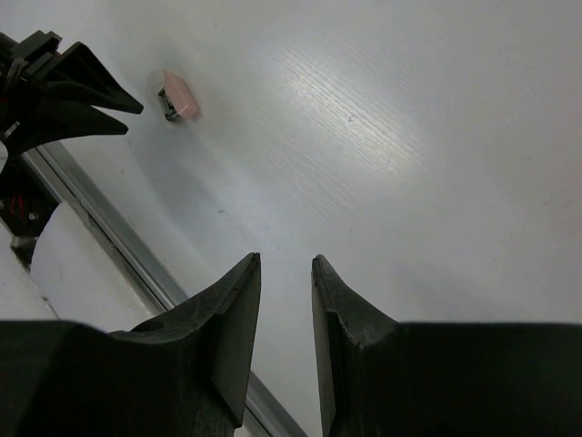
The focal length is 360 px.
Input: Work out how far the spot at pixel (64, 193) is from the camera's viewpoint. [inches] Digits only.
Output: 19.9
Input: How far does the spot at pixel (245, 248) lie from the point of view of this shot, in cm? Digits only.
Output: 39.4
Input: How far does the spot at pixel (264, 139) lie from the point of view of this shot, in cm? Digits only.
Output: 38.0
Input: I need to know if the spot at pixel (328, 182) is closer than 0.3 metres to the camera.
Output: no
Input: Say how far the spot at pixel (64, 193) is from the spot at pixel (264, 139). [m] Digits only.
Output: 0.328
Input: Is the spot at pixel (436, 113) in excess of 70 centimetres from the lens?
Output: no
